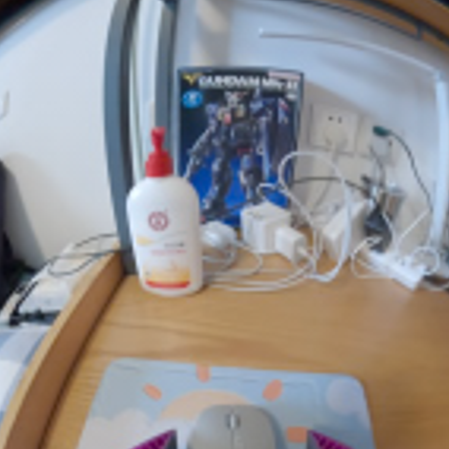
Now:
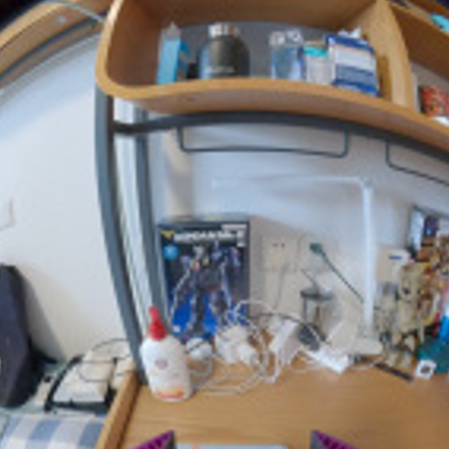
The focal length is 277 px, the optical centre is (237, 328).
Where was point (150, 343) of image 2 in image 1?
[144, 186]
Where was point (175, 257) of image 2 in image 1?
[198, 105]
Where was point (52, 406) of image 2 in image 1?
[17, 320]
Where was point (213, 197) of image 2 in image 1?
[256, 53]
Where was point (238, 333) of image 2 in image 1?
[277, 212]
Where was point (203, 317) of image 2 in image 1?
[228, 191]
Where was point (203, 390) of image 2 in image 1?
[221, 283]
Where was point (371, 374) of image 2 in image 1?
[443, 299]
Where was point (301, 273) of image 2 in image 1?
[361, 158]
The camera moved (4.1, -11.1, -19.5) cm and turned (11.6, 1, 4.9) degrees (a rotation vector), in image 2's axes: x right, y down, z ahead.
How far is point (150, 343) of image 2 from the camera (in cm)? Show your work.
Same point in image 1: (144, 186)
Lens distortion: too large to triangulate
Estimated depth ≈ 46.2 cm
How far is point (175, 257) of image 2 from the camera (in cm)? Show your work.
Same point in image 1: (198, 105)
Lens distortion: too large to triangulate
Estimated depth ≈ 56.8 cm
